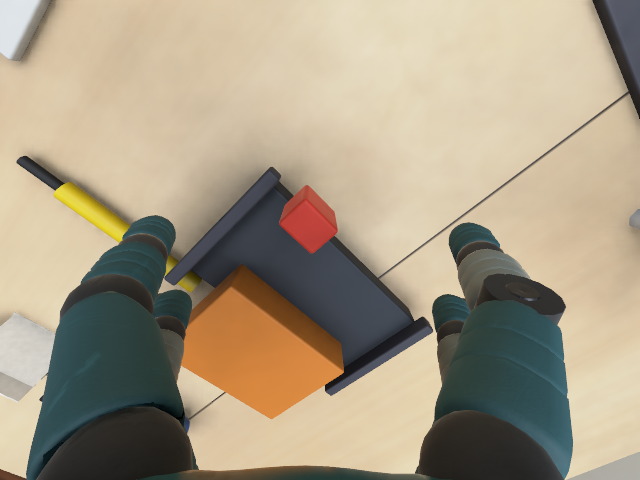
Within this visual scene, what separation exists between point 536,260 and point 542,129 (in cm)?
11.4

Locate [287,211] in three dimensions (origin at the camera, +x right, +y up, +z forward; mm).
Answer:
(-17, 15, 143)

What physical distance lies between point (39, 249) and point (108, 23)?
7.53 inches

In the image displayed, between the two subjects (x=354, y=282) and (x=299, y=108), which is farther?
(x=354, y=282)

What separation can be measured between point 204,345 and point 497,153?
26.6 cm

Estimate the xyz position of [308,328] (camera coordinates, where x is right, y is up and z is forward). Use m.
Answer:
(-0.010, -0.074, 0.231)

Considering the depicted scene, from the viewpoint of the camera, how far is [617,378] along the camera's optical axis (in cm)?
31.9

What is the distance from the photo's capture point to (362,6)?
170 millimetres

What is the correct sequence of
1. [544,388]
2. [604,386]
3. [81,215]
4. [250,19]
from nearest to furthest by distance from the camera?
[544,388] < [250,19] < [81,215] < [604,386]

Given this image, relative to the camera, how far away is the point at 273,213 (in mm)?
203

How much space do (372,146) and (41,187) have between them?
10.09 inches

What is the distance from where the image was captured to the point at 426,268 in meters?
0.251

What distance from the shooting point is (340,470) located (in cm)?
3.6

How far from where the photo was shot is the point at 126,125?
7.74 inches

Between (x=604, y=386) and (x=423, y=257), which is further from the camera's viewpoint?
(x=604, y=386)

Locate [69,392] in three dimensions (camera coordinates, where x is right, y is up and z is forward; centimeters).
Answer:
(-3.8, -2.3, 4.3)

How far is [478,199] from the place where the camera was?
0.224 meters

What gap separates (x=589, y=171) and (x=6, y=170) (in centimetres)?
44.5

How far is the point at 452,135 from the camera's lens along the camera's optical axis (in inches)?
7.98

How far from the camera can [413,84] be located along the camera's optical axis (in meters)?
0.188

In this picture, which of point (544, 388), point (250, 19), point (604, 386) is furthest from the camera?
point (604, 386)

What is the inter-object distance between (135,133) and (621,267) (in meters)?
0.424
